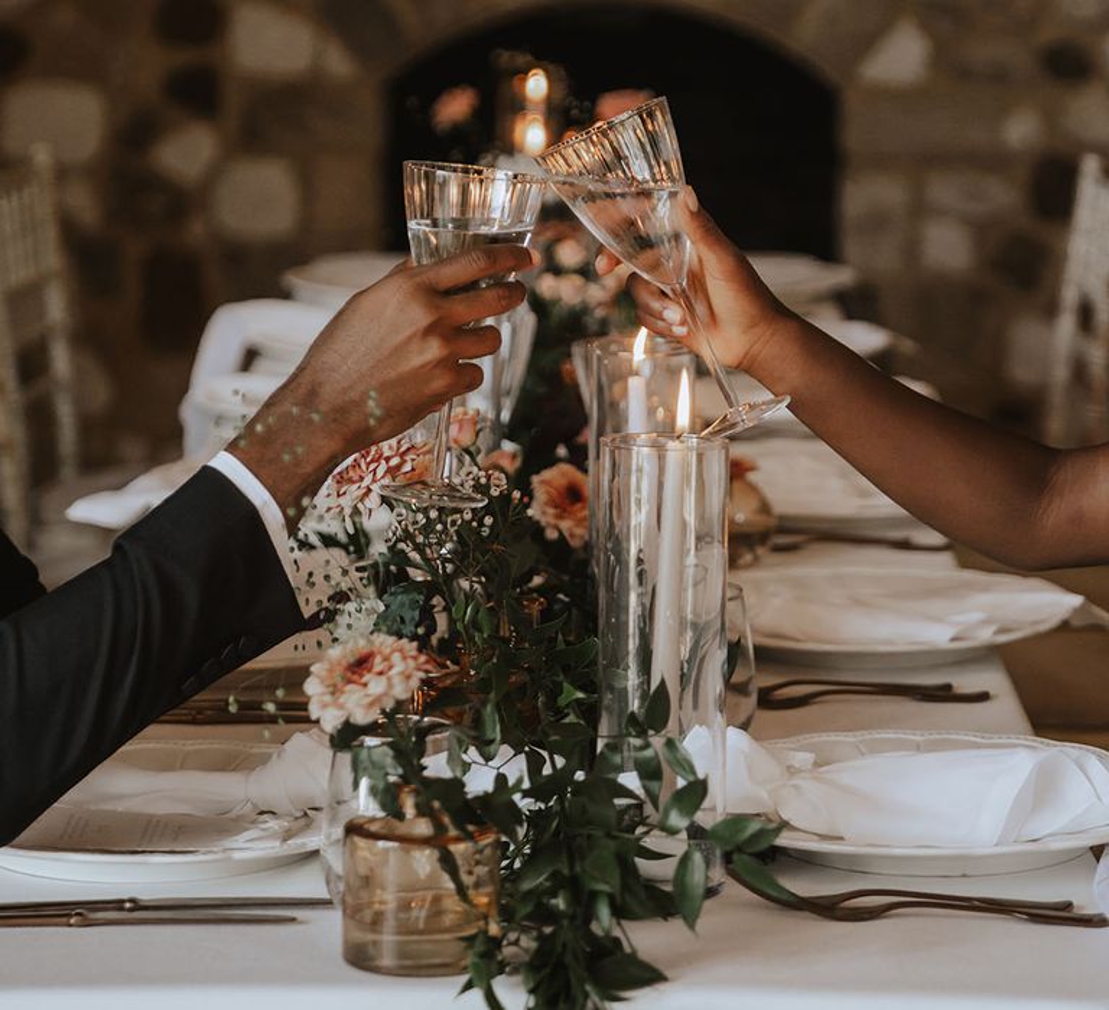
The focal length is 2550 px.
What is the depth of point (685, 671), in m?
1.623
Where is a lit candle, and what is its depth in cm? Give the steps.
Pixel: (672, 569)
Edges: (666, 791), (683, 372)
Apparent span = √((683 - 666)² + (791 - 372)²) = 419 px
Real span ≈ 26.6 cm
Distance = focal length · real span / apparent span = 2550 · 26.6 / 419 = 161.9 cm
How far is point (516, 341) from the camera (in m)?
2.282
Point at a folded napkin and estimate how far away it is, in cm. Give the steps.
Pixel: (900, 608)
Edges: (747, 605), (1082, 602)
Apparent span = √((1082 - 747)² + (605 - 602)²) = 335 px
Real span ≈ 28.8 cm
Distance = focal length · real span / apparent span = 2550 · 28.8 / 335 = 219.2 cm
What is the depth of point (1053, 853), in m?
1.629
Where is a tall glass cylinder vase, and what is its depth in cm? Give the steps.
Pixel: (667, 603)
Edges: (650, 435), (711, 885)
Apparent span = √((711 - 650)² + (885 - 435)²) = 454 px
Real span ≈ 28.9 cm
Distance = focal length · real span / apparent span = 2550 · 28.9 / 454 = 162.3 cm
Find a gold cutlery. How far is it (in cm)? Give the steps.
Pixel: (859, 688)
Edges: (758, 691), (989, 694)
Apparent span = √((989 - 758)² + (694 - 691)²) = 231 px
Real span ≈ 18.3 cm
Distance = focal length · real span / apparent span = 2550 · 18.3 / 231 = 202.0 cm
